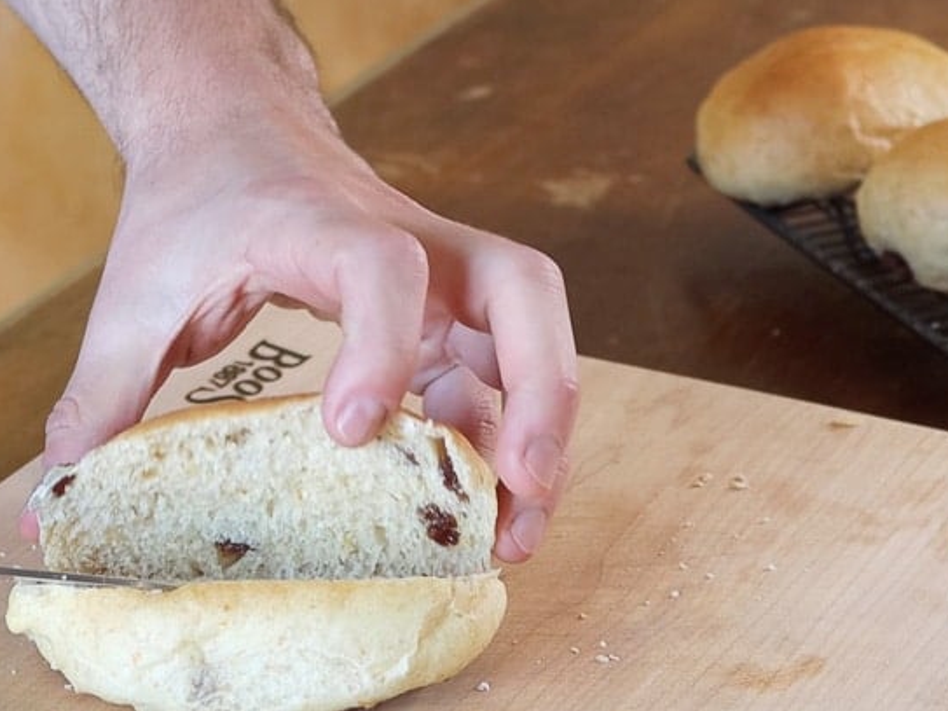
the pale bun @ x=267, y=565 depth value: 0.905 m.
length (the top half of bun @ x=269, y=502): 0.120 m.
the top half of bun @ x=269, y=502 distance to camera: 0.903 m.
